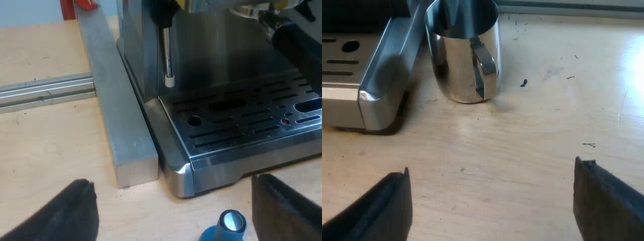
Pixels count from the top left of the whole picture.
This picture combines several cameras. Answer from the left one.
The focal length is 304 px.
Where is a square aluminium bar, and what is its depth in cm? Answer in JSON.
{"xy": [117, 110], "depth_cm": 40.6}
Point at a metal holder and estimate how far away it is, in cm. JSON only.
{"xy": [251, 10], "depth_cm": 28.2}
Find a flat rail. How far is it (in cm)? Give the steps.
Pixel: (45, 90)
Opposite edges: (44, 79), (48, 104)
Size in the image = sqrt((48 - 44)^2 + (104 - 79)^2) = 25 px
Actual size ≈ 4.0 cm
Distance = focal length * actual size / size in the image = 304 * 4.0 / 25 = 48.6 cm
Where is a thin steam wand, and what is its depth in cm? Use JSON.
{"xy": [166, 55], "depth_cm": 37.2}
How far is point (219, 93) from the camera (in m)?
0.429
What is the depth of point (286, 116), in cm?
39.8
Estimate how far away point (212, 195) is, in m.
0.376
